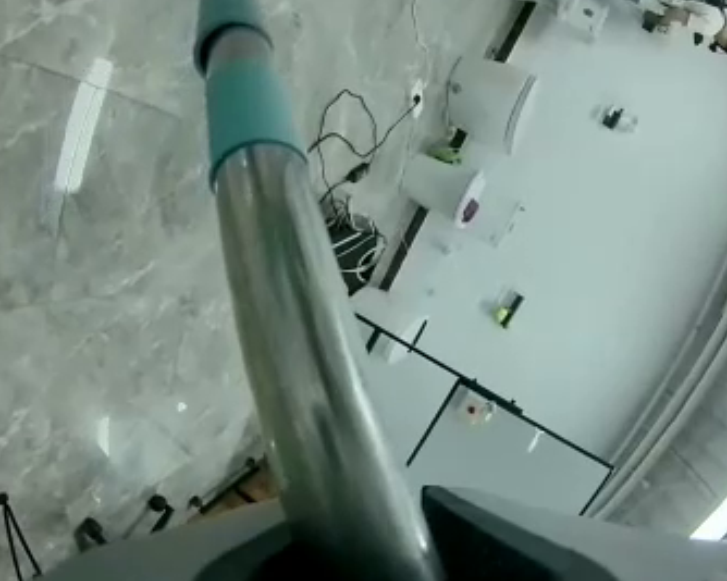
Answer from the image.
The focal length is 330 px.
Say whether pixel (453,362) is located less than 1.9 m from the camera that shot this.
Answer:
nope
Pixel (532,434) vs pixel (388,577): is the first one nearer the camera?
Answer:
nope
farther from camera: pixel (654,488) than pixel (179,329)?
Answer:
yep
Compared with pixel (159,408), is pixel (597,172) closer to the camera?
Answer:
nope
Report the point-to-point distance between pixel (179,329) and pixel (388,577). [meters] Reply in plain English.
Answer:
~1.00 m
